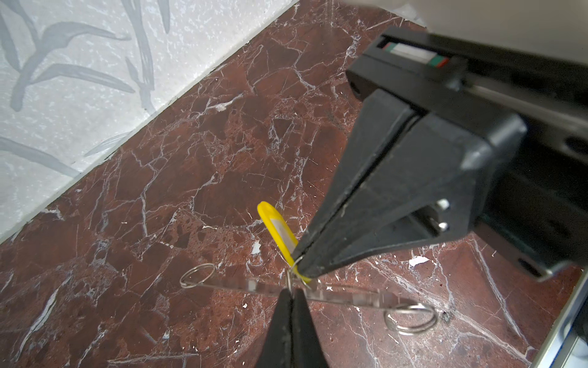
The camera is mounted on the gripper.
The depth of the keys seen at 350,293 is 11.5 inches.
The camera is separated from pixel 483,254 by 11.5 inches.
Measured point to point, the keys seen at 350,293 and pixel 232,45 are 22.6 inches apart.
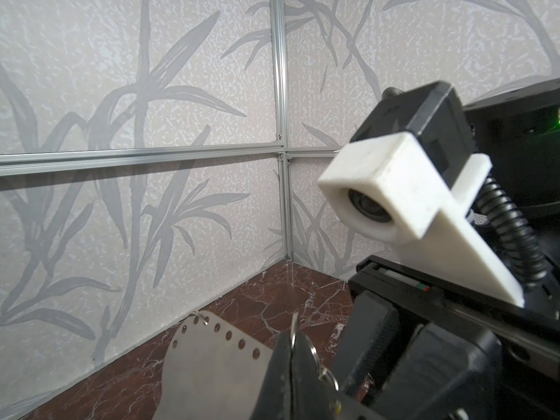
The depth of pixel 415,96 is 3.0 inches.
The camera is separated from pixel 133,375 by 18.8 inches.
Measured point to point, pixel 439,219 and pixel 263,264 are 31.9 inches apart.
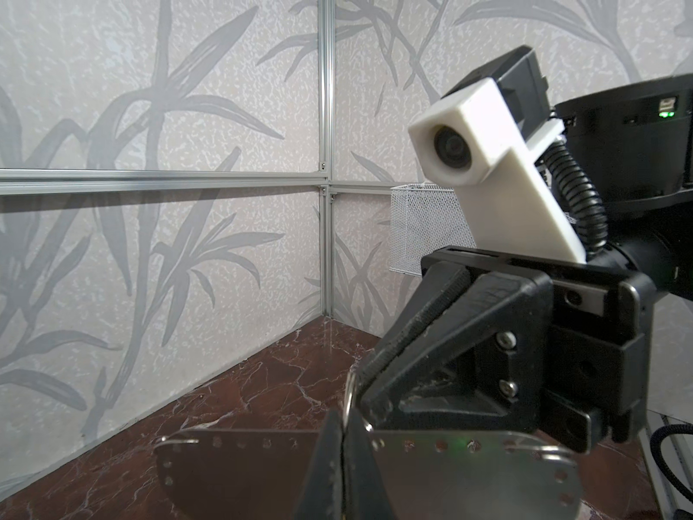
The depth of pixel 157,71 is 19.4 inches.
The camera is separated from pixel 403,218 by 27.5 inches.
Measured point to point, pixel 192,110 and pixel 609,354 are 25.9 inches apart.
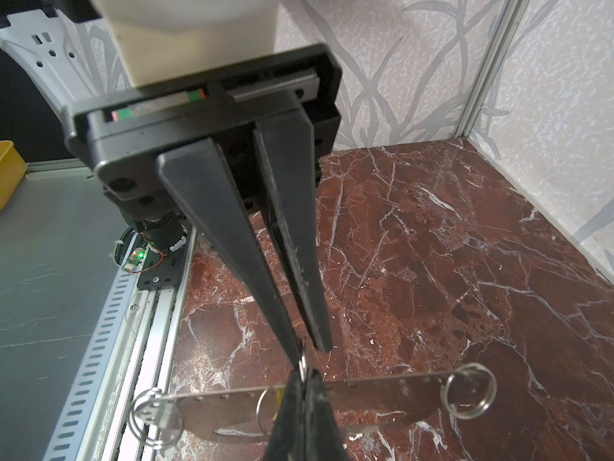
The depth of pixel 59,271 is 18.4 inches.
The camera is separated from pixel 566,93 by 20.3 inches.
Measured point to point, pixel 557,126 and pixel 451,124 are 10.6 inches apart.
